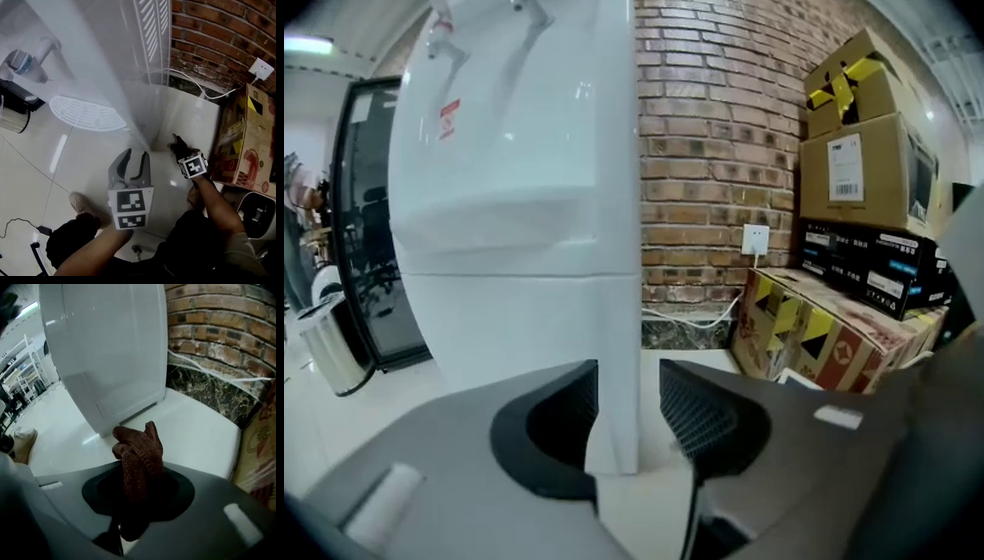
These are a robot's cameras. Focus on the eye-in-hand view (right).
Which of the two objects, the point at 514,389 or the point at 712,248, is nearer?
the point at 514,389

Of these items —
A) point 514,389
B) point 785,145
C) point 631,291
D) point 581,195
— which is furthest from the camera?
point 785,145

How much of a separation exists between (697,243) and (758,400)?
19.46 inches

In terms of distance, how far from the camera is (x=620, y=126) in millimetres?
89

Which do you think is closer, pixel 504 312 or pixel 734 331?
pixel 504 312

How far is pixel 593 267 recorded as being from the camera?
0.118 metres

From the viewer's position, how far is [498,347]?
14.3 cm

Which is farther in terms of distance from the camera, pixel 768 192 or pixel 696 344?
pixel 696 344

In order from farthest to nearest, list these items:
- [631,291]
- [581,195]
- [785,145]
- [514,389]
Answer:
[785,145]
[631,291]
[581,195]
[514,389]

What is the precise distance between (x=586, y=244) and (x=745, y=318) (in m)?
0.540

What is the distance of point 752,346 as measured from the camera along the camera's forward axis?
0.446 m

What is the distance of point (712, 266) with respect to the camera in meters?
0.526

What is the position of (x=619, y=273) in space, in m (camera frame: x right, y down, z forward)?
(-0.010, -0.004, 0.120)

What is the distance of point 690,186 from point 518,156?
447 mm

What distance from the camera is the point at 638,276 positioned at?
0.123 metres

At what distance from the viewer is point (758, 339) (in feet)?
1.387

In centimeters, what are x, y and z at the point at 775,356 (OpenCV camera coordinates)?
(32.2, 17.7, 34.6)

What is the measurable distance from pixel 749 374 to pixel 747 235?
0.400 meters

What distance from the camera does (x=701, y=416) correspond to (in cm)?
7.5

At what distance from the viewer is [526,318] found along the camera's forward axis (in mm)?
132

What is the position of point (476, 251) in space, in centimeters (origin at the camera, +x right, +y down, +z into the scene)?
(-11.3, -2.0, 10.7)

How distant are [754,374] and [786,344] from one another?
158 mm
